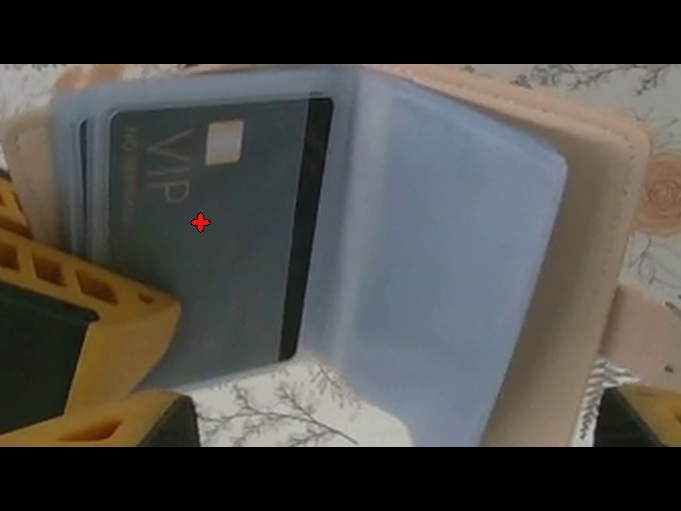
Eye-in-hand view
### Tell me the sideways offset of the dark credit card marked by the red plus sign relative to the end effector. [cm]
Taken left-right from the claw, the dark credit card marked by the red plus sign is located 4.7 centimeters left.

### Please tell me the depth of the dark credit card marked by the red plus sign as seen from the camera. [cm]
The dark credit card marked by the red plus sign has a depth from the camera of 19.3 centimeters.

